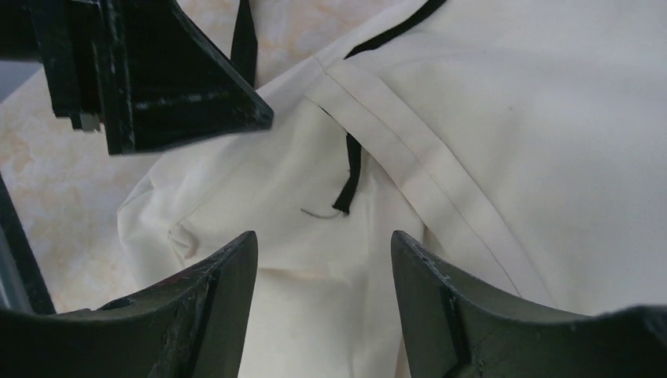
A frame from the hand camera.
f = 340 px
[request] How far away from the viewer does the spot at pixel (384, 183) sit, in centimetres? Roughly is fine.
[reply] It's 20 cm away.
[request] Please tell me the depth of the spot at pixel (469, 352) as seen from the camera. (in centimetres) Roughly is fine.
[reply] About 7 cm from the camera.
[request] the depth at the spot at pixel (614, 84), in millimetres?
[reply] Around 178 mm.
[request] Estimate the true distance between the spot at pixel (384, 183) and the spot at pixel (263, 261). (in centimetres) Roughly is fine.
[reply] It's about 9 cm.
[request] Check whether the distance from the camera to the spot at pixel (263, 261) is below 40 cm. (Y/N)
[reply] Y.
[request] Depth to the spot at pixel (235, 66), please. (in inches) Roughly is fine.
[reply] Approximately 14 in.
